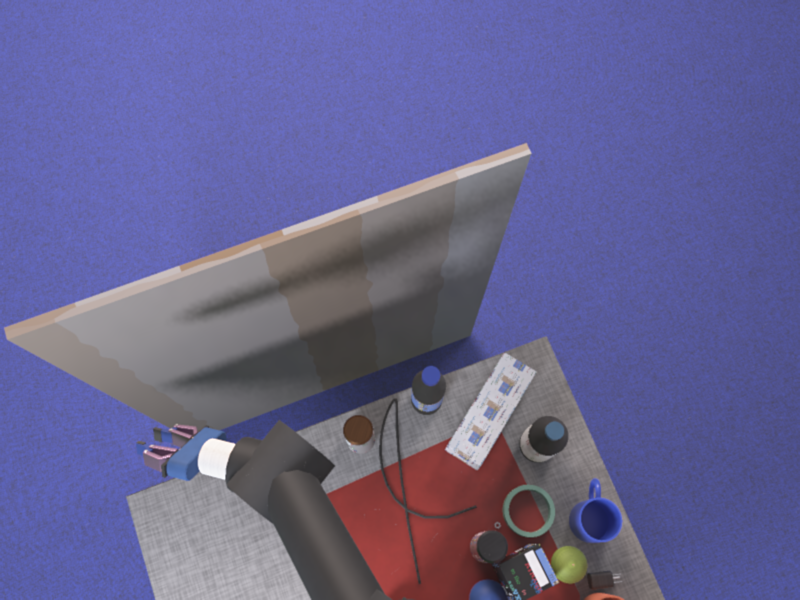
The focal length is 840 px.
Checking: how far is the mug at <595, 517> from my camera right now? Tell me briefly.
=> Estimated at 1.54 metres.
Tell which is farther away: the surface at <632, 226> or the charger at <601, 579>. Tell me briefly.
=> The surface at <632, 226> lies farther out.
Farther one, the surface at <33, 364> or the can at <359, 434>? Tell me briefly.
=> The surface at <33, 364> is the farther one.
